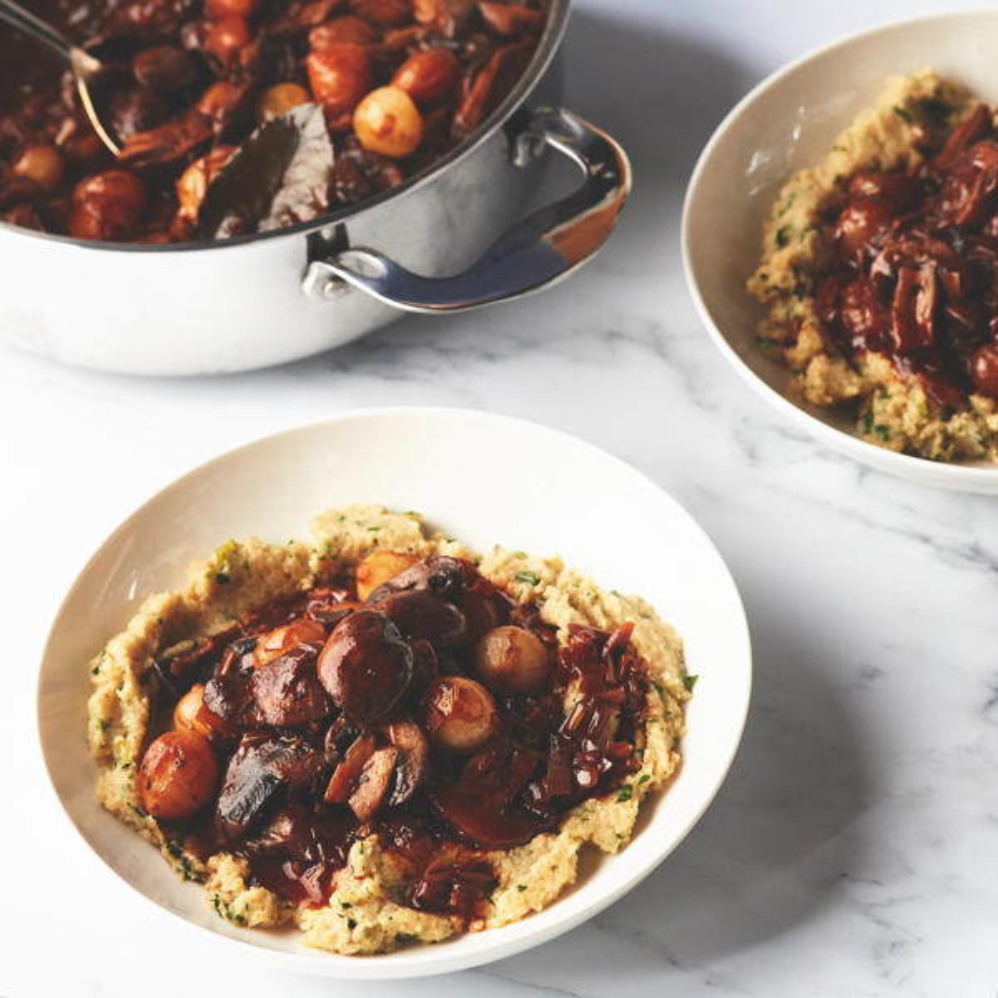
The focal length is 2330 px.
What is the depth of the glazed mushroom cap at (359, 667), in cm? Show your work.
Edges: (331, 632), (400, 702)
True size: about 3.0 cm
Size in pixels = sqrt((400 - 331)^2 + (702 - 632)^2) = 98 px
Distance = focal length * true size / size in pixels = 2330 * 3.0 / 98 = 71.3 cm
